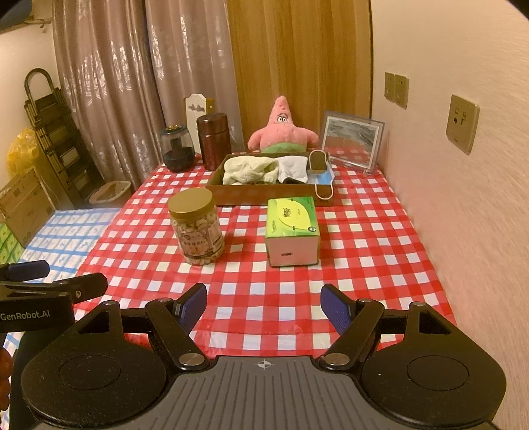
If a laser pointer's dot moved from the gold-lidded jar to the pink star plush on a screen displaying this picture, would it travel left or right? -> Right.
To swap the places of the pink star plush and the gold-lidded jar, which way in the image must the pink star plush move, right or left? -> Left.
